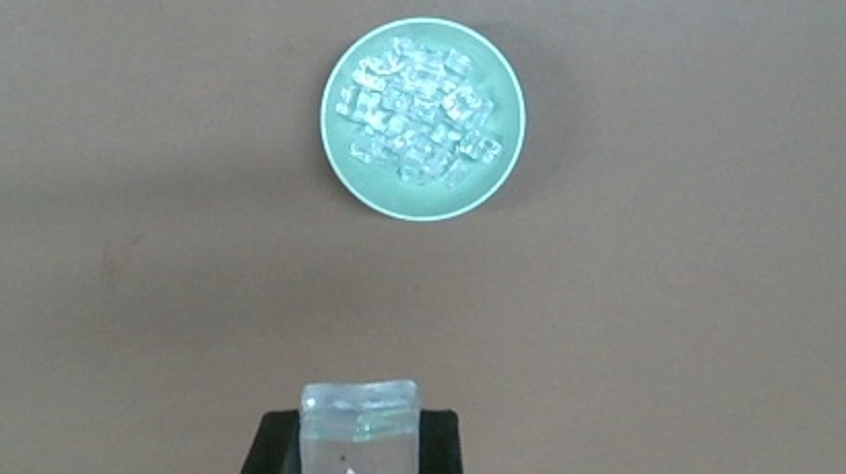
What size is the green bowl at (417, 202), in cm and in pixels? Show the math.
Actual size ≈ 13.6 cm
Edges: (320, 119), (525, 119)
Apparent size = 525 - 320 = 205 px
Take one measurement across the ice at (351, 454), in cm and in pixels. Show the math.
Actual size ≈ 2.1 cm
Edges: (302, 456), (417, 453)
Apparent size = √((417 - 302)² + (456 - 453)²) = 115 px
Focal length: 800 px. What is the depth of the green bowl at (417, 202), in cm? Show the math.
Depth = focal length × actual size / apparent size = 800 × 13.6 / 205 = 53.1 cm
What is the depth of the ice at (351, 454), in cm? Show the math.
Depth = focal length × actual size / apparent size = 800 × 2.1 / 115 = 14.6 cm
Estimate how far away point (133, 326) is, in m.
0.61
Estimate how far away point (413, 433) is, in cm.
14.4
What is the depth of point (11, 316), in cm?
61.1
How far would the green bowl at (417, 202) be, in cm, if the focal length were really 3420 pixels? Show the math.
Depth = focal length × actual size / apparent size = 3420 × 13.6 / 205 = 226.9 cm
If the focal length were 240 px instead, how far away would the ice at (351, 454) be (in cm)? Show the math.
Depth = focal length × actual size / apparent size = 240 × 2.1 / 115 = 4.4 cm
